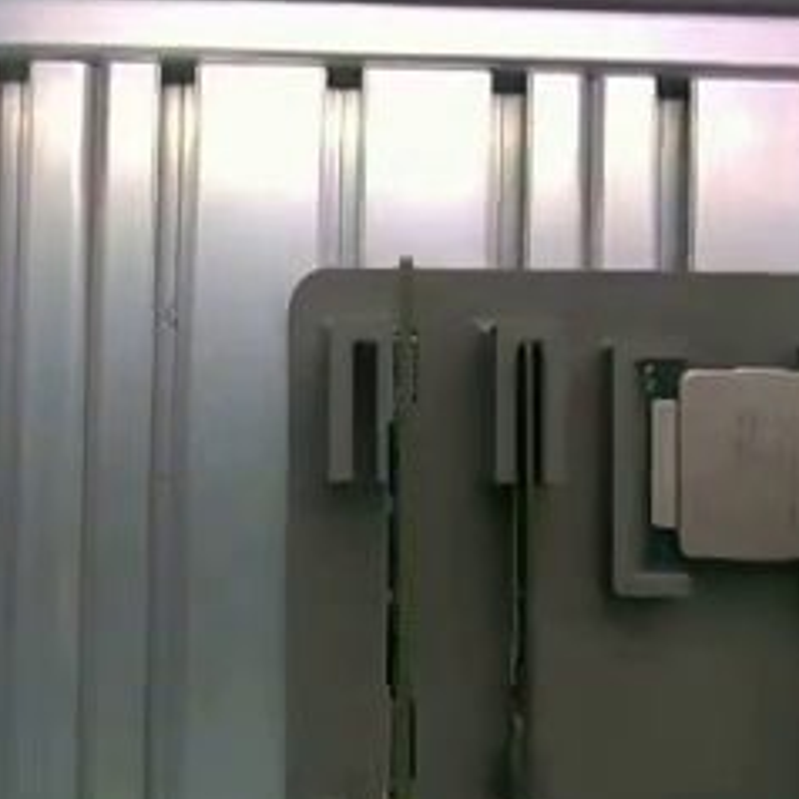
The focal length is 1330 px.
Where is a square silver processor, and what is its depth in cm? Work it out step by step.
Position in the image: (767, 464)
Endpoints: (758, 370), (758, 562)
Size in pixels = 562 - 370 = 192 px
True size: about 4.3 cm
Distance = focal length * true size / size in pixels = 1330 * 4.3 / 192 = 29.8 cm
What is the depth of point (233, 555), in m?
0.312
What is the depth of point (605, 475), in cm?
30.7
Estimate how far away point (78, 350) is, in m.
0.316
